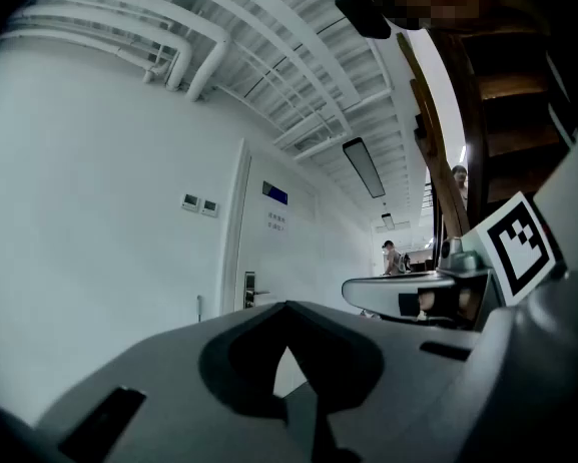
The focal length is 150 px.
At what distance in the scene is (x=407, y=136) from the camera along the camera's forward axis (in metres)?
1.36

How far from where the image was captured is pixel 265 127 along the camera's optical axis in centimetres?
134.5

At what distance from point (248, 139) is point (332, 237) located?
154.7cm

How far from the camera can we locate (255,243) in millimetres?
1050

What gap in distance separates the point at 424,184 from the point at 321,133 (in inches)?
91.58

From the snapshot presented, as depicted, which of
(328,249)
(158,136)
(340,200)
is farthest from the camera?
(340,200)

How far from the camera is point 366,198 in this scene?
3106 mm

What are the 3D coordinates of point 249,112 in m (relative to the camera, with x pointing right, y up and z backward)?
(-0.376, 1.147, -1.202)

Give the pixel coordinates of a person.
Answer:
[392, 255]

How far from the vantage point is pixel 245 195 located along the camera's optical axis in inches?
41.10

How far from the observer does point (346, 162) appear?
2.03 metres

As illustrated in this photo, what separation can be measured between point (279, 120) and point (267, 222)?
44.69 inches

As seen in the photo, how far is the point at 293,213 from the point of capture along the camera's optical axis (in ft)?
4.71

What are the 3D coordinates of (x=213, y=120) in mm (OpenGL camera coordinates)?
(-562, 828, -903)

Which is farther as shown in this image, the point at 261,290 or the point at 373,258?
the point at 373,258

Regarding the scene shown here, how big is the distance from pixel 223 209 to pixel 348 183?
2.35 meters

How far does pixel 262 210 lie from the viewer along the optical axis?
3.765ft

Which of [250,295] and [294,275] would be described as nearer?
[250,295]
